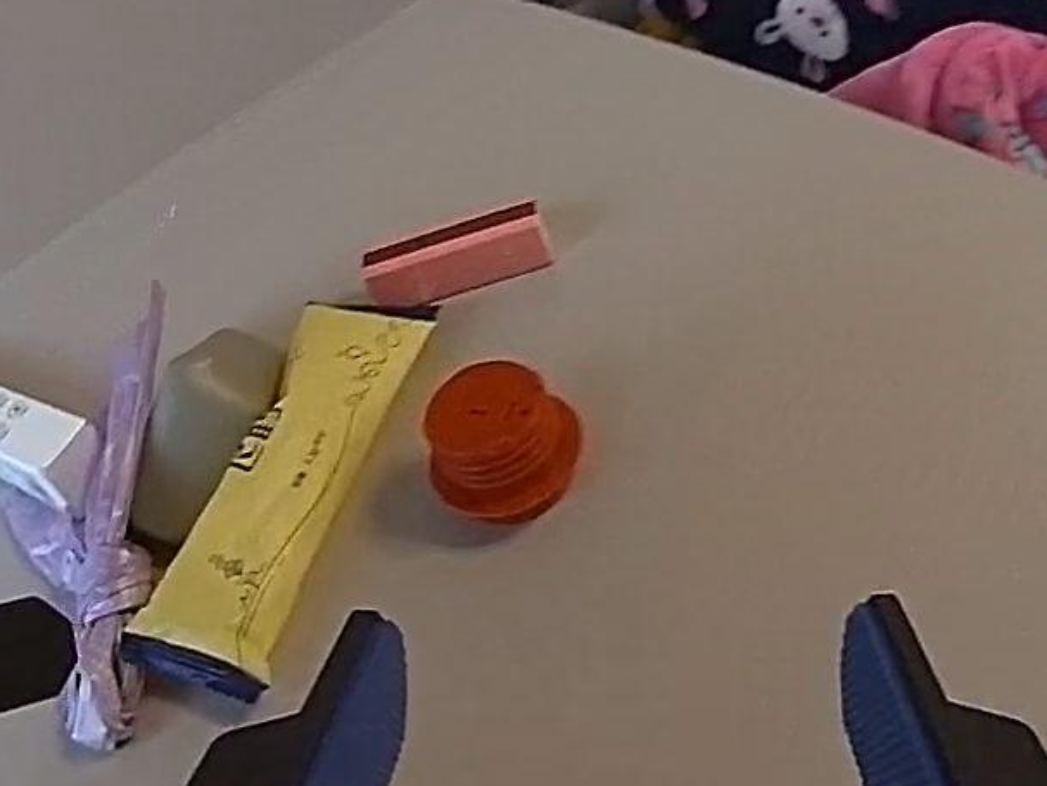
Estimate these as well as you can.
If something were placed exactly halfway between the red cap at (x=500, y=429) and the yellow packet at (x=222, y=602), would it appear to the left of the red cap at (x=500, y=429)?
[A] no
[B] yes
B
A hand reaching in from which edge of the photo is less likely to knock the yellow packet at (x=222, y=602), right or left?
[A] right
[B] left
A
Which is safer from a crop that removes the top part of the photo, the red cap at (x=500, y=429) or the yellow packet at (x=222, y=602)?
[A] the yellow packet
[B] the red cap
A
